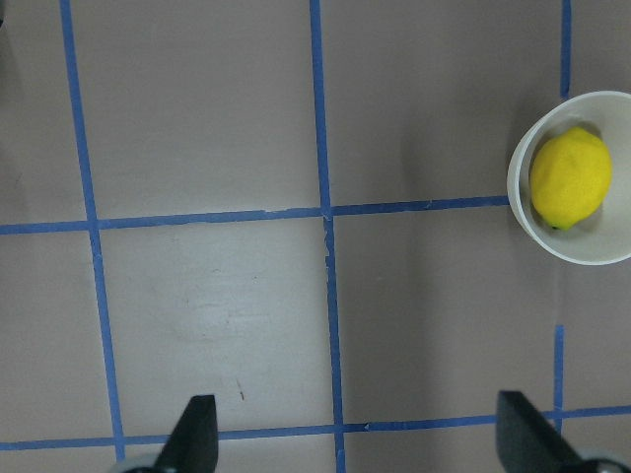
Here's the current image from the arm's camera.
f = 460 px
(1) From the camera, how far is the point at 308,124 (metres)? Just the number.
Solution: 0.458
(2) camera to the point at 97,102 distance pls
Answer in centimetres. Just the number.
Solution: 45.3
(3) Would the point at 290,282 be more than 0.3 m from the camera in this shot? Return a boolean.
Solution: true
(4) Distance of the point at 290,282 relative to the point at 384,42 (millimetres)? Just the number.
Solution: 257
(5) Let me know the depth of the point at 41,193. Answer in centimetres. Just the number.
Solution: 46.6
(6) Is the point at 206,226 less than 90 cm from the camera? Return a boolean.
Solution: true
